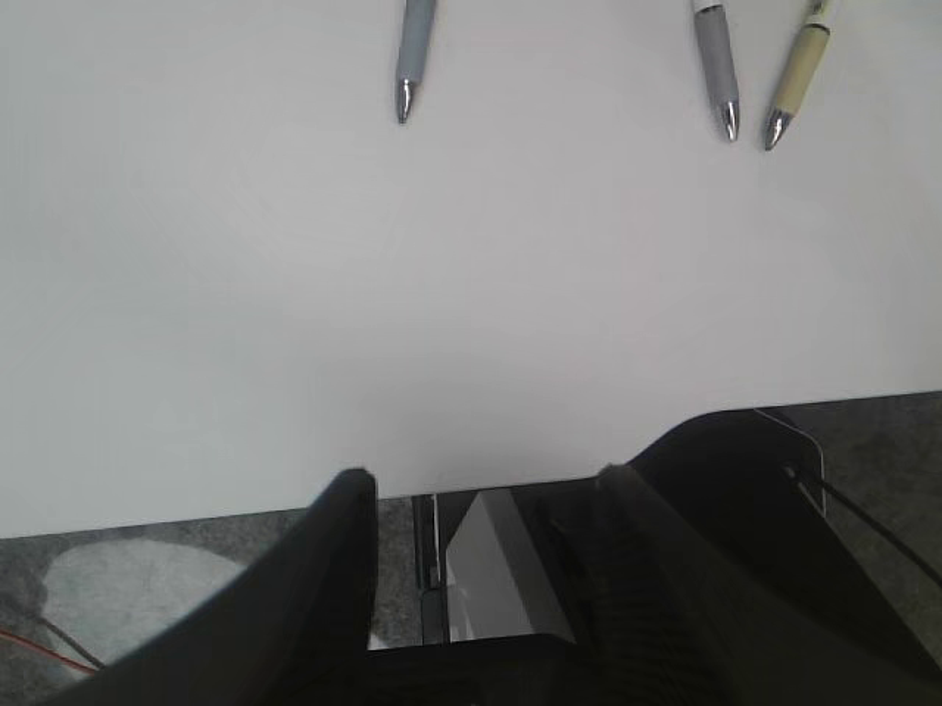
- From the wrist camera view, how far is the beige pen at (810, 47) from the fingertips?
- The fingertips are 28.0 cm from the beige pen at (810, 47).
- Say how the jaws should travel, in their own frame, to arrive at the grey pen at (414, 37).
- Travel 2.7 cm to the left, 7.8 cm up and 21.3 cm forward.
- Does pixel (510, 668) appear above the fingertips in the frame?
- No.
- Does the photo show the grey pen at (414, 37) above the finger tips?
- Yes.
